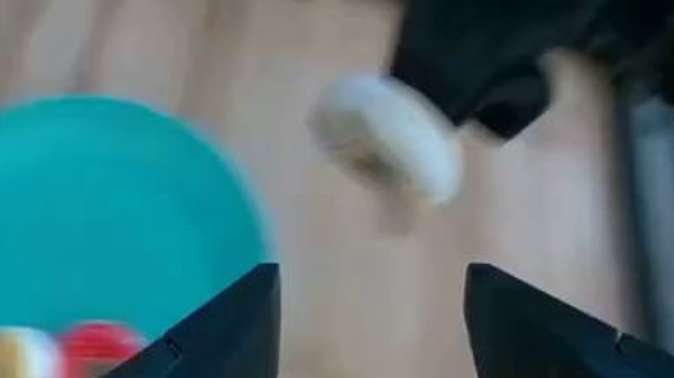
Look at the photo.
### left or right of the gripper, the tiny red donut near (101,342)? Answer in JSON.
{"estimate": "left"}

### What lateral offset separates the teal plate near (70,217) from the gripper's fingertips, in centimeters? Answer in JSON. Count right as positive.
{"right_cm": -15.9}

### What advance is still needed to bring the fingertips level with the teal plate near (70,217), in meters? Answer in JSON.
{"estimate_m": 0.198}

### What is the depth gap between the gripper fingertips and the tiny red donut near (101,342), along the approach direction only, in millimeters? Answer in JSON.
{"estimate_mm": 147}

